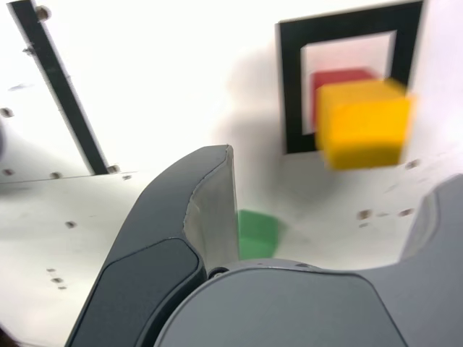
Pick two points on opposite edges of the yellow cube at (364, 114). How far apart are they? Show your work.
Real span ≈ 5.6 cm
Opposite edges: (364, 79), (364, 168)
Apparent span = 168 - 79 = 89 px
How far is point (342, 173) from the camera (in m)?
0.259
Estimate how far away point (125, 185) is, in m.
0.284
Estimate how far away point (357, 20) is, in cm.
19.3
